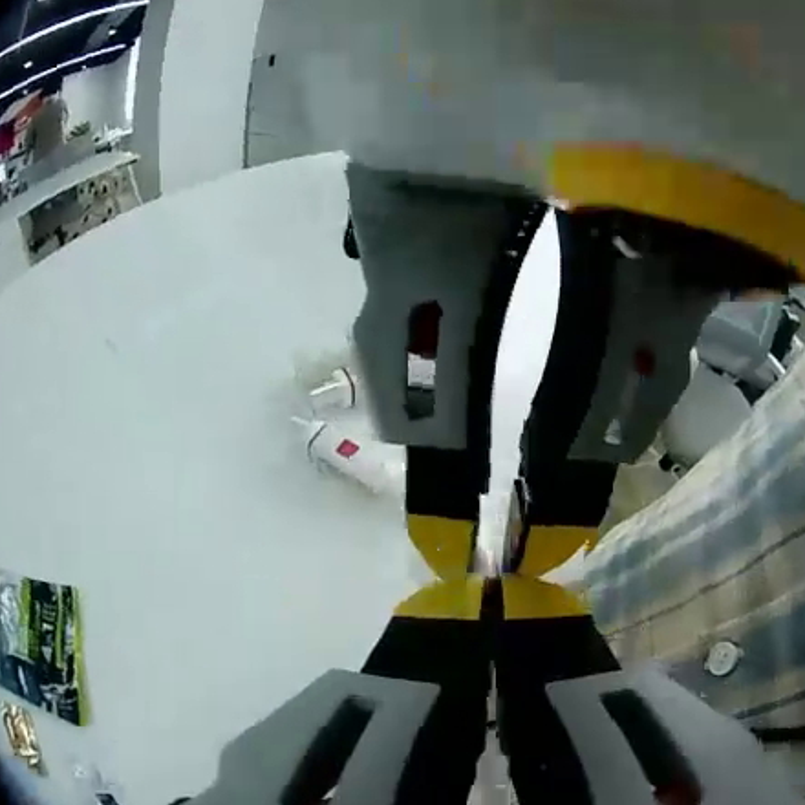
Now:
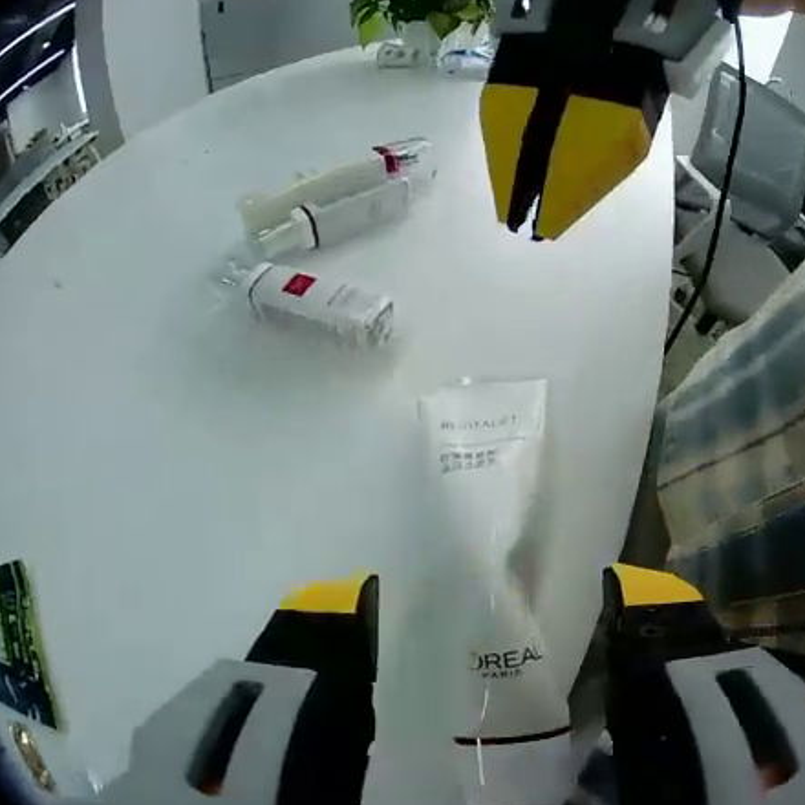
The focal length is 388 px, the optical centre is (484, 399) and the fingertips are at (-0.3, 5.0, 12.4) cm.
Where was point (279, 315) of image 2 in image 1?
[330, 466]
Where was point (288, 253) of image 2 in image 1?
[331, 406]
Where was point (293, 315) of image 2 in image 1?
[342, 472]
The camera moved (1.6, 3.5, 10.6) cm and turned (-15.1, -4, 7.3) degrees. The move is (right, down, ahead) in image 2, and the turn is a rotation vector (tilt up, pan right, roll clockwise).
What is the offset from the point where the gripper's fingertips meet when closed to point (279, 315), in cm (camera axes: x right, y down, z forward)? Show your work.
Match in image 1: (330, 466)
Lens distortion: too large to triangulate
Estimated depth ≈ 18.9 cm
Right of the camera ≈ -11.4 cm
Down from the camera ≈ -4.7 cm
From the fingertips = (right, down, depth) - fingertips = (-11.4, -4.7, 18.9) - (-0.3, 5.0, 12.4) = (-11.1, -9.7, 6.5) cm
Between the fingers? no
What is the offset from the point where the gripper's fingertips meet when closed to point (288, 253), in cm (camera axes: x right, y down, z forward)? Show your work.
Match in image 1: (331, 406)
Lens distortion: too large to triangulate
Estimated depth ≈ 22.5 cm
Right of the camera ≈ -13.3 cm
Down from the camera ≈ -9.9 cm
From the fingertips = (right, down, depth) - fingertips = (-13.3, -9.9, 22.5) - (-0.3, 5.0, 12.4) = (-13.0, -14.9, 10.1) cm
Between the fingers? no
